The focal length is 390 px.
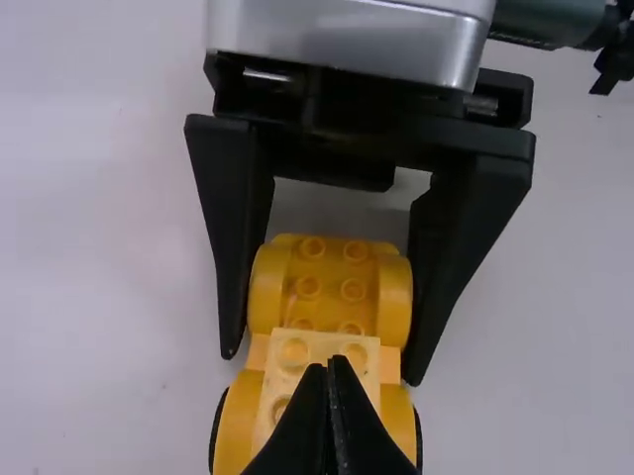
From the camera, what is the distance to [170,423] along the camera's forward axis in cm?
13.4

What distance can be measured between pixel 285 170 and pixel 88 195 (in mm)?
105

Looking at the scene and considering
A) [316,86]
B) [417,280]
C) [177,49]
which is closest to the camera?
[316,86]

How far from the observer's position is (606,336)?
158 millimetres

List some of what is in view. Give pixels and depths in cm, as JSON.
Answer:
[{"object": "pale yellow block", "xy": [313, 346], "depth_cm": 11.1}]

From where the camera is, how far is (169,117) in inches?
8.40

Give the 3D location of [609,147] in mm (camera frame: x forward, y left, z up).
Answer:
(216, -161, 53)

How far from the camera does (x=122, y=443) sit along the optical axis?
130 mm

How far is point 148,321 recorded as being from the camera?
15.3 cm

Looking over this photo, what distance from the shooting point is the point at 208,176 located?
111 millimetres

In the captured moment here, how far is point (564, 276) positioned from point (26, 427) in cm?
21.9

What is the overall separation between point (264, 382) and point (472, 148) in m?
0.087

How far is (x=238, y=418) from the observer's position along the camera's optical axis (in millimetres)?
107

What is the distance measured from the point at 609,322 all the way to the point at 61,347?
0.221 m

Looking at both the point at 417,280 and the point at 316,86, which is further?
the point at 417,280

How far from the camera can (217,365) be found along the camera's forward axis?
14.5 centimetres

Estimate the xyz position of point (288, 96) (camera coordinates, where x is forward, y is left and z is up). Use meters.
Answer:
(0.112, 0.011, 0.042)

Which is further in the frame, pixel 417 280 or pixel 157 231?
pixel 157 231
